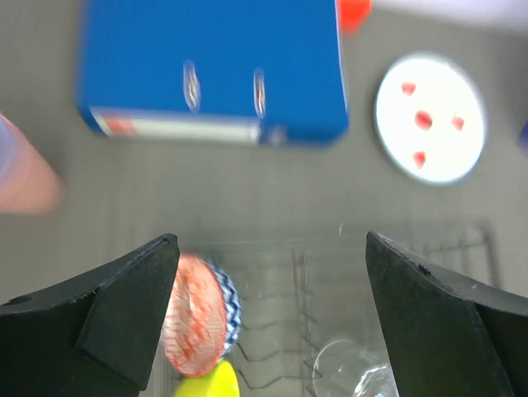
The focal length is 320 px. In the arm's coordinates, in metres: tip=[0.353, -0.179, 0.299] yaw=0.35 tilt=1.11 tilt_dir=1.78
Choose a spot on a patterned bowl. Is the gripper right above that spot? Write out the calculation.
Patterned bowl: pixel (196, 314)
Going straight down, the gripper lands at: (212, 260)
Error right in the picture ≈ -0.023 m
Error up in the picture ≈ -0.053 m
Picture right, in the arm's axes = (cos(yaw), sin(yaw)) = (cos(0.35), sin(0.35)) = (0.939, 0.343)
Picture up, in the arm's axes = (-sin(yaw), cos(yaw)) = (-0.343, 0.939)
Move = error right × picture right + error up × picture up = -0.023 × (0.939, 0.343) + (-0.053) × (-0.343, 0.939) = (-0.003, -0.058) m
Target = tip + move = (0.353, -0.179) + (-0.003, -0.058) = (0.350, -0.237) m
Distance to move = √((-0.003)² + (-0.058)²) = 0.058 m
Lined up (within 0.02 m)? 0.058 ≥ 0.02, so no
